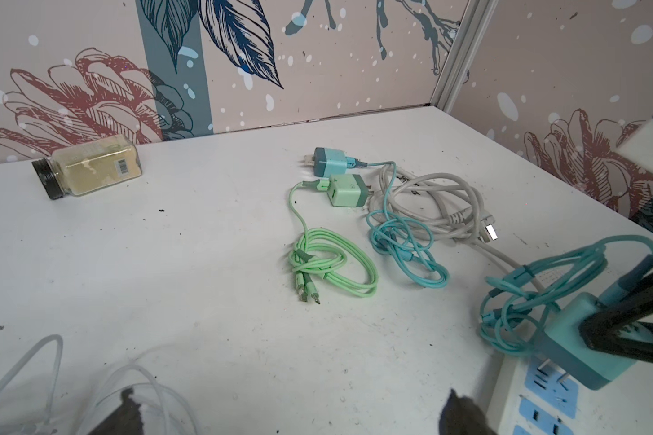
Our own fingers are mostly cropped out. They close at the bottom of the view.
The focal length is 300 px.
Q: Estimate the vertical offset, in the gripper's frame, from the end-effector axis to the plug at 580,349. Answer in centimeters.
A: 6.5cm down.
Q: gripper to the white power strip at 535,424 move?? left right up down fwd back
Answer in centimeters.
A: 17.6cm right, then 11.8cm down, then 7.3cm forward.
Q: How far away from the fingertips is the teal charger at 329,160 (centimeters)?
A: Approximately 38.4cm.
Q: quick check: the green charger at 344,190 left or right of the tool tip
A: Right.
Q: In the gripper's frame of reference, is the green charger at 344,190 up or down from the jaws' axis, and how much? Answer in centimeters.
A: 3.5cm down.
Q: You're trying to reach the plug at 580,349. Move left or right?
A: Right.
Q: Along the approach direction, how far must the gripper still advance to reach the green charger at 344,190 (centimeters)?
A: Approximately 31.5cm.
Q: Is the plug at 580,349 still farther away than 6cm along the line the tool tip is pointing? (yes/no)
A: Yes.
